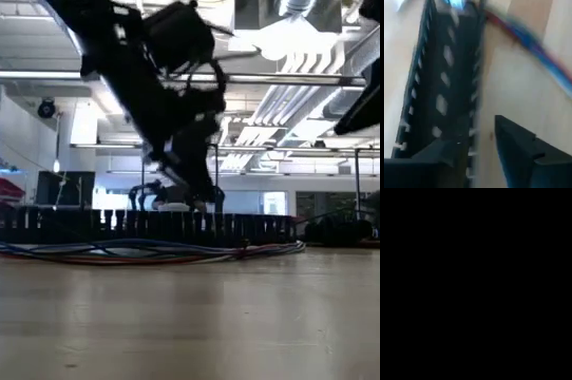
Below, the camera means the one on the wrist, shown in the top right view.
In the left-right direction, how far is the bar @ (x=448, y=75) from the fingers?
2.6 cm to the left
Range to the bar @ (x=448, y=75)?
16.6 cm
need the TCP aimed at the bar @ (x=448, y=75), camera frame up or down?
up
